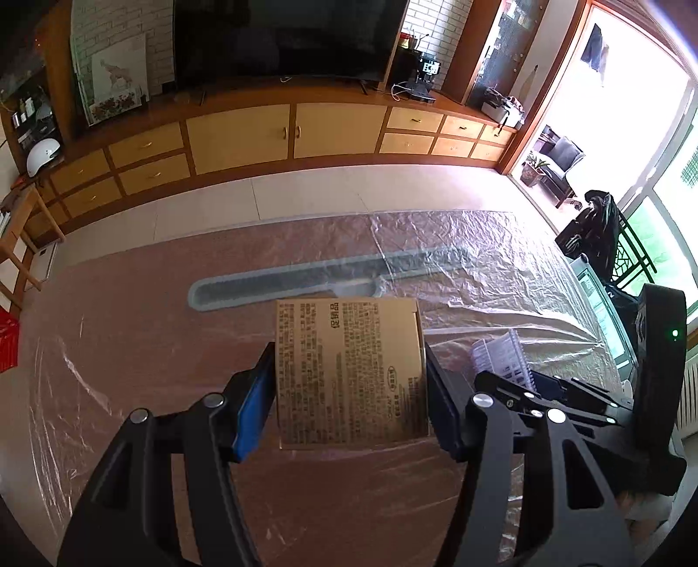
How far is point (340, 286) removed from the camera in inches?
8.54

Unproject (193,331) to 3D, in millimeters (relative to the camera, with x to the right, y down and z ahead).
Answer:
(-113, 34, 173)

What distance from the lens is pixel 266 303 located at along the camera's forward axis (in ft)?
0.65

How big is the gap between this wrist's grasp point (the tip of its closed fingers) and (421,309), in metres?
0.11

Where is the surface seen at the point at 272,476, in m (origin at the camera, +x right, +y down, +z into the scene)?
(-0.046, 0.120, 0.133)

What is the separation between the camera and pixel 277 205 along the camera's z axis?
1.30 meters

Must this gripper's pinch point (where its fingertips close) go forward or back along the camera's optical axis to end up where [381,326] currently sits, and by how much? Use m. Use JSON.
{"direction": "back", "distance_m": 0.035}

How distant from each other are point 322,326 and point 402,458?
128mm

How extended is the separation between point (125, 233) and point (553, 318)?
1662 mm

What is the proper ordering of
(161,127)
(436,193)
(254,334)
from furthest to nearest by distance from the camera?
1. (436,193)
2. (161,127)
3. (254,334)

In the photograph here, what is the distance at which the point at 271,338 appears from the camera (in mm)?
184

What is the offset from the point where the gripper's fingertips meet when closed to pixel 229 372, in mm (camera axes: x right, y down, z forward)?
(-79, 25, 34)

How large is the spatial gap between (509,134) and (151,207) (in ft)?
9.04

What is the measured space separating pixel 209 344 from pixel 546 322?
33.1 centimetres

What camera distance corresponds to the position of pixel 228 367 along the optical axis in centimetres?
16.6

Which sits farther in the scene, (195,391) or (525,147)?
(525,147)

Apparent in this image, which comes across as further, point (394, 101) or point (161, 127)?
point (394, 101)

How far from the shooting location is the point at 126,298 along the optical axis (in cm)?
17.1

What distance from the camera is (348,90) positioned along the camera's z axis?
4.122 ft

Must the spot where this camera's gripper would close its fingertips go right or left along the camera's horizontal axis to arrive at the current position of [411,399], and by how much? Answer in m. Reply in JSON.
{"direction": "right", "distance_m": 0.023}

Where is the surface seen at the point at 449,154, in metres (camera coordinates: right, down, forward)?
(0.807, -1.020, 1.816)

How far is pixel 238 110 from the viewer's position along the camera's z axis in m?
1.03

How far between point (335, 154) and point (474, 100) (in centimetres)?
136.7

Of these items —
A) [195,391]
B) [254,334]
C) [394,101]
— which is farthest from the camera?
[394,101]

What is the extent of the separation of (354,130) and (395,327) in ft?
5.21

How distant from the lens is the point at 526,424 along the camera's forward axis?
0.205ft

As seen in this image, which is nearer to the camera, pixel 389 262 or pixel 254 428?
pixel 254 428
